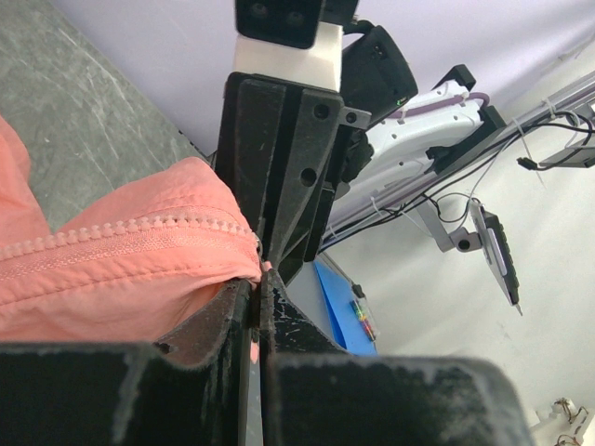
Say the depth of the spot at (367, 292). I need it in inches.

Approx. 51.6 inches

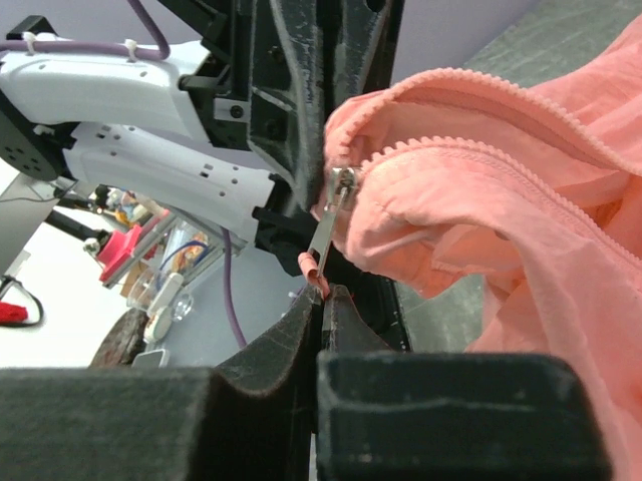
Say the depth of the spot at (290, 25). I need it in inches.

Approx. 5.8 inches

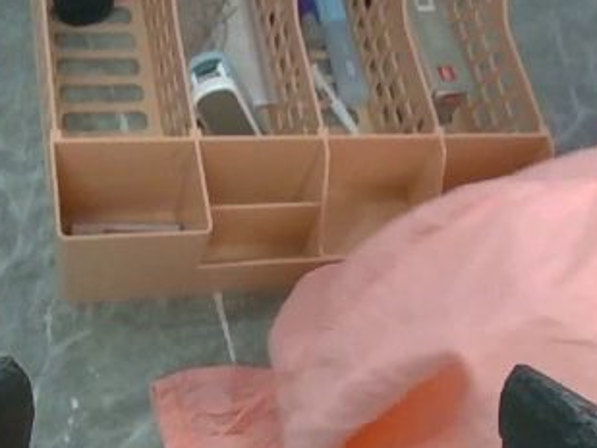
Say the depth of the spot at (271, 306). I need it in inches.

Approx. 21.8 inches

